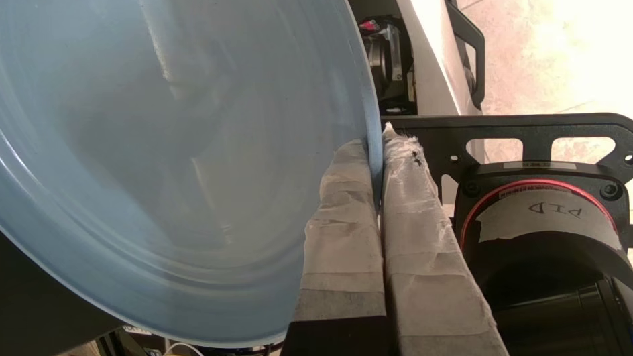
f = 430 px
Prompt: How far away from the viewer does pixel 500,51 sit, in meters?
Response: 0.987 meters.

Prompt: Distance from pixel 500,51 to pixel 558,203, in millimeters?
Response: 917 millimeters.

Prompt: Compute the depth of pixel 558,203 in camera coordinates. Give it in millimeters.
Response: 189 millimeters.

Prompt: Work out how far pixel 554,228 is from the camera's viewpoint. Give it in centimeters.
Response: 17.2 centimeters.

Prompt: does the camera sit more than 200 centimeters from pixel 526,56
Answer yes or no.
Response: No.

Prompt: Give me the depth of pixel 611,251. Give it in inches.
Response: 6.2 inches.

